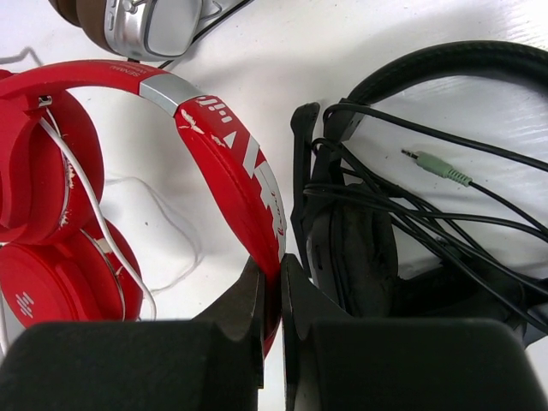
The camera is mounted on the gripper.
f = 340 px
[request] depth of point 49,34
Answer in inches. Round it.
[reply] Roughly 13 inches.
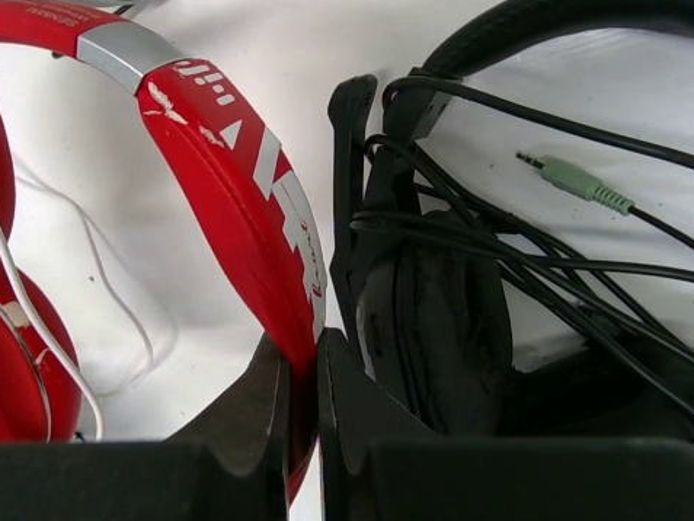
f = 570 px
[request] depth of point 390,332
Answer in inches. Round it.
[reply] Roughly 7 inches.
